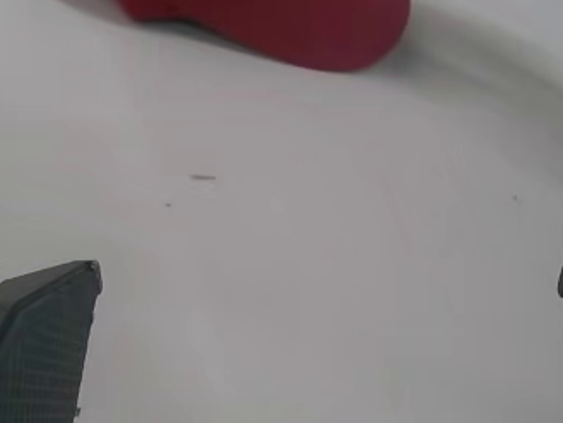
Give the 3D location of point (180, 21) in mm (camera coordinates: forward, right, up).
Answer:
(389, -57, 108)

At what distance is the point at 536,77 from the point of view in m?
0.487

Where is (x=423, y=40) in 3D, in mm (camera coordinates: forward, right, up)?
(471, 98, 118)

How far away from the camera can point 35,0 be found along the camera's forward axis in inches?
14.13

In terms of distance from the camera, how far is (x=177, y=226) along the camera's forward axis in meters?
0.278

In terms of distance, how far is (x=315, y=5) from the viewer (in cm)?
40.2

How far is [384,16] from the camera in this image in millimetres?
424

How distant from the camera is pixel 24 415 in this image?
0.236ft

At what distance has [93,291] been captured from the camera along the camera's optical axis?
3.85 inches

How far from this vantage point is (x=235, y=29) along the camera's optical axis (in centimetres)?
38.6

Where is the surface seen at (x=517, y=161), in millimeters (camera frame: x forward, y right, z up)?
(402, 139, 29)

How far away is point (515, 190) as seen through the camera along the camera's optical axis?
37.9 cm
